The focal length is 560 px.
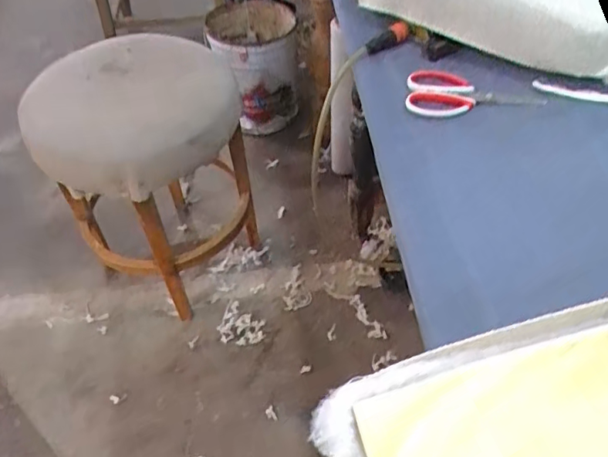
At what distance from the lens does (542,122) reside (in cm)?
78.9

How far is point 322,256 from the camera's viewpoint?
1.618m

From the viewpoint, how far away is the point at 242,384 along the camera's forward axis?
1.366 meters

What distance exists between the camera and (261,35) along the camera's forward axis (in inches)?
67.49

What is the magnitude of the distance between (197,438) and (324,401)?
910mm

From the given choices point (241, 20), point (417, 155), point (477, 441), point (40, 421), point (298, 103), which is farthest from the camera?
point (241, 20)

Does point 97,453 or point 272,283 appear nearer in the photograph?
point 97,453

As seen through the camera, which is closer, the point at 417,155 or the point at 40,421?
the point at 417,155

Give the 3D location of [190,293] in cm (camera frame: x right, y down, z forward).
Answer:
(-30.5, 17.4, 150.9)

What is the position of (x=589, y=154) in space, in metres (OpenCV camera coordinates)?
(0.379, -0.098, 0.749)

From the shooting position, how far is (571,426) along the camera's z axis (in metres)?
0.410

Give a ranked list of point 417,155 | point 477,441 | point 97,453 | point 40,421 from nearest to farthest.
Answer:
point 477,441 → point 417,155 → point 97,453 → point 40,421

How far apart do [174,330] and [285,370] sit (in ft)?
1.092

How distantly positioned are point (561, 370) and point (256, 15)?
5.015ft

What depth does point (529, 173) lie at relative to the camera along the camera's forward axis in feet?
2.405

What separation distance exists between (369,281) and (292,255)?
0.793 ft

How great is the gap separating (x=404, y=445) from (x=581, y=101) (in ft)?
1.953

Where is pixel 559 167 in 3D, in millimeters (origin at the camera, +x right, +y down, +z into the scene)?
(335, -79, 740)

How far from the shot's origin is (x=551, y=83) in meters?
0.808

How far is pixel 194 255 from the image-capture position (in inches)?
54.56

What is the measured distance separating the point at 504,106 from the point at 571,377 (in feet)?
1.549

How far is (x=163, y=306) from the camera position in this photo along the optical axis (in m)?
1.572
